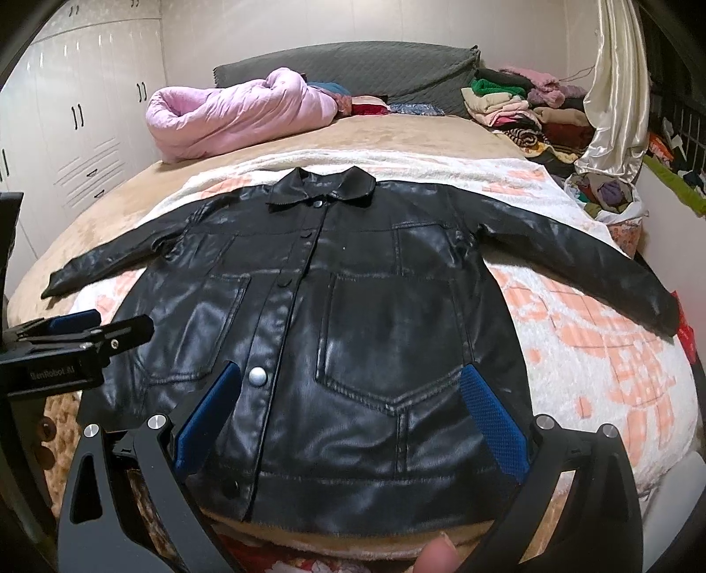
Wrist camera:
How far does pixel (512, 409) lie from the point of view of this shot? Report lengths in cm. ~7.1 cm.
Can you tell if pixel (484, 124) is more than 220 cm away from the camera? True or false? False.
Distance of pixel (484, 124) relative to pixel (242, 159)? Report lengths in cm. ~144.1 cm.
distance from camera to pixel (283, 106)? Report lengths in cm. ~93.3 cm.
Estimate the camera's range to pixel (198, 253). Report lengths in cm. ~35.7 cm.
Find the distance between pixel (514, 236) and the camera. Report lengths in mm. ~287 mm.
